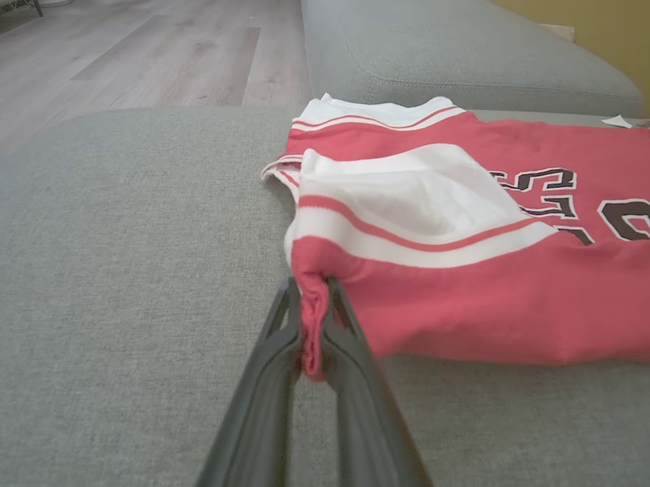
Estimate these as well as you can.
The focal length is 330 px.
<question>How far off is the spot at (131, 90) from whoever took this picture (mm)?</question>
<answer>1264</answer>
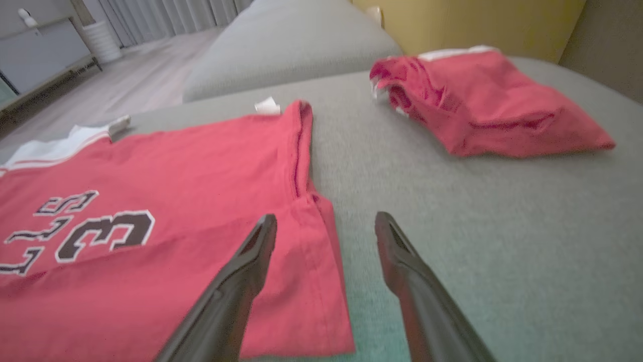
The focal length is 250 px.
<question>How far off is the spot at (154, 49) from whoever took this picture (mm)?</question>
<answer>2735</answer>
